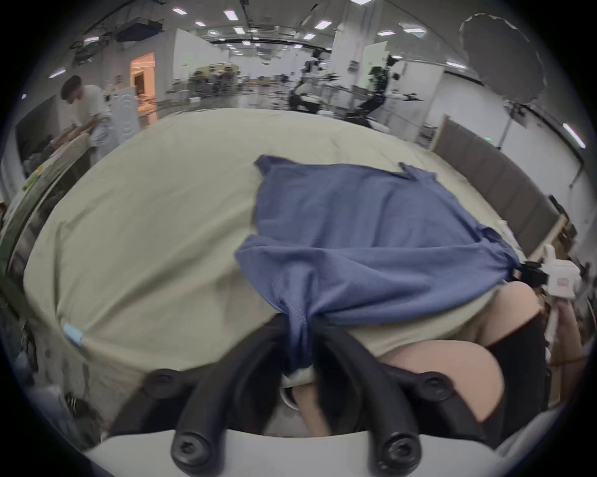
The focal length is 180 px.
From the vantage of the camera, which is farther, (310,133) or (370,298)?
(310,133)

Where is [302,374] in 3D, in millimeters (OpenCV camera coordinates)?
(3, 100, 105)

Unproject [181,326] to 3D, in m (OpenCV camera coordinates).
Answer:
(-0.105, 0.078, 0.124)

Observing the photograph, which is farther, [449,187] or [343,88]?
[343,88]

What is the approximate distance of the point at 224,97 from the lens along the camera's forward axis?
4.229m

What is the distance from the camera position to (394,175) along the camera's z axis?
380 mm

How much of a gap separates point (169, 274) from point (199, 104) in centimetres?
578.3

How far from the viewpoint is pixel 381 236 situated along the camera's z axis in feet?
0.706

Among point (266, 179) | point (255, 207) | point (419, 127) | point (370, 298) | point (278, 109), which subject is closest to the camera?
point (370, 298)

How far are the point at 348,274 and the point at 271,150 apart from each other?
1.182 feet

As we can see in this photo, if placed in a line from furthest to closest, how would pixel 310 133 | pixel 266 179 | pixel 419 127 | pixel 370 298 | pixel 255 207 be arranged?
pixel 419 127 > pixel 310 133 > pixel 266 179 > pixel 255 207 > pixel 370 298

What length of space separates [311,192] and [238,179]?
0.130 m

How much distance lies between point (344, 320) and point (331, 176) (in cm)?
24.4

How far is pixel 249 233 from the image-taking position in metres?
0.207

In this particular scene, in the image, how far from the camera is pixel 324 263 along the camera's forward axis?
0.493ft

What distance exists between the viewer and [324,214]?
0.221 metres

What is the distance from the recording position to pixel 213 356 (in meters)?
0.114

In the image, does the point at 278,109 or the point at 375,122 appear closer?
the point at 375,122

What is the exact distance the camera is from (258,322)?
14.2 cm

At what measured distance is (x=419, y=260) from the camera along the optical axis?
18.2 cm

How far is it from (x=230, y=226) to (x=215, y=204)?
0.053m

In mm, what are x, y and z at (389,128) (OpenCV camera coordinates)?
(1817, -2225, 2772)

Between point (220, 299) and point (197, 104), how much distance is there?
593.4 cm
